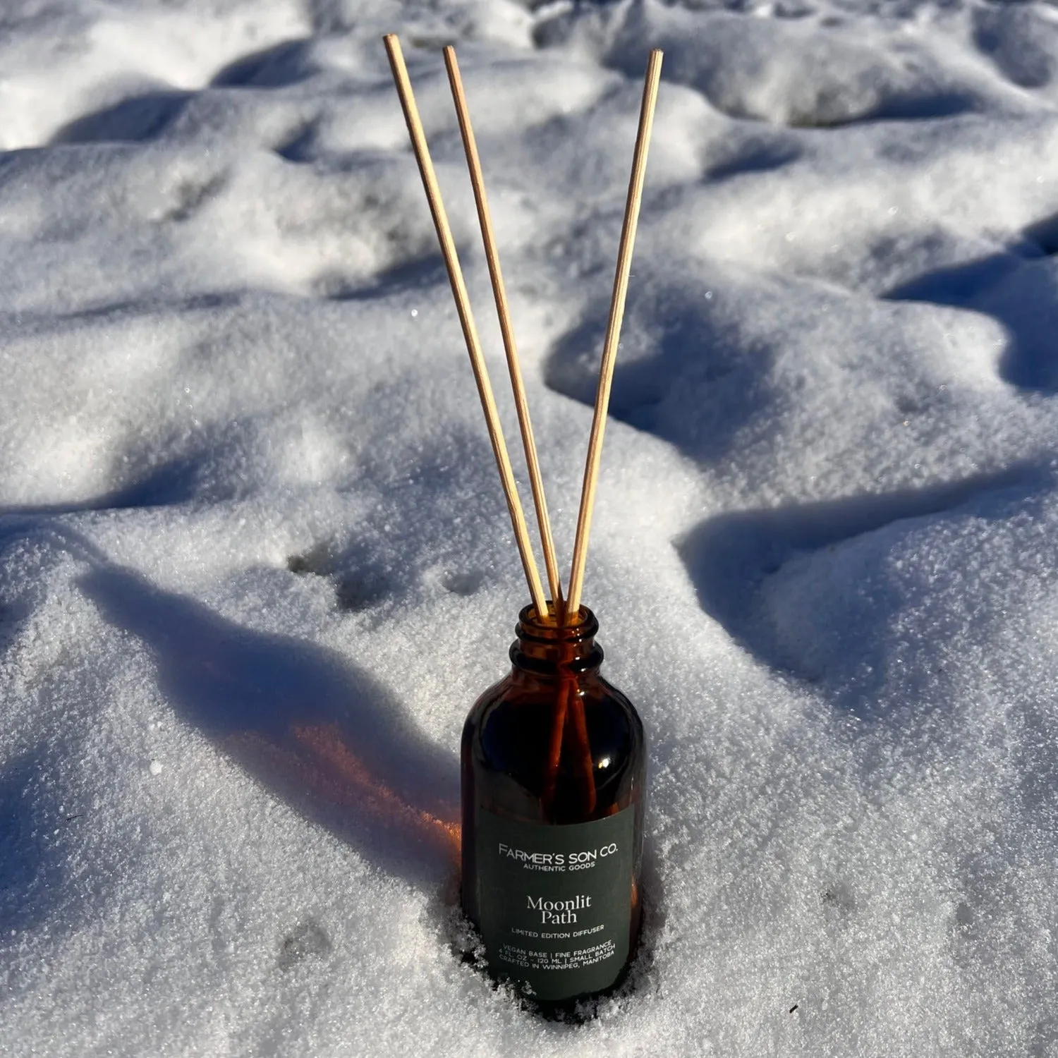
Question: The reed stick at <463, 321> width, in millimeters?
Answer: 4 millimeters

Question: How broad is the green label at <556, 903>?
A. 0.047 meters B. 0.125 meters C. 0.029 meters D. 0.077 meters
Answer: A

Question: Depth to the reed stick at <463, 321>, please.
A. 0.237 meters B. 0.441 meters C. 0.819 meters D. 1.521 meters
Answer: B

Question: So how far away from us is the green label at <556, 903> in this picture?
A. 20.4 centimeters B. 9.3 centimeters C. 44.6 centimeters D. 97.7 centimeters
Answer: C

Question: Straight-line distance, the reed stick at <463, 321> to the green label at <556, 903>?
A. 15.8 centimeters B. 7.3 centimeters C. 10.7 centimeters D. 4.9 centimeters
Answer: A

